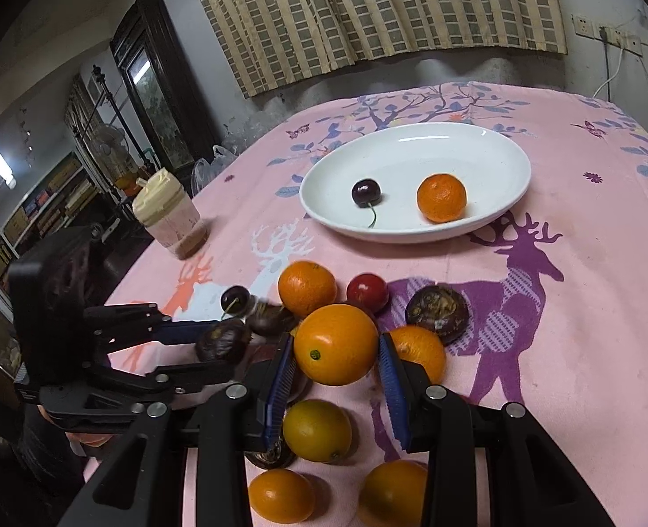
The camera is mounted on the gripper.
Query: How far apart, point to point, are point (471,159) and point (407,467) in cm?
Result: 32
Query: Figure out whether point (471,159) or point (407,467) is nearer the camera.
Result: point (407,467)
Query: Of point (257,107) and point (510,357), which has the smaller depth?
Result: point (510,357)
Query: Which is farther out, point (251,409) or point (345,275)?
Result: point (345,275)
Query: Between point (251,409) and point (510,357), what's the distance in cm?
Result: 15
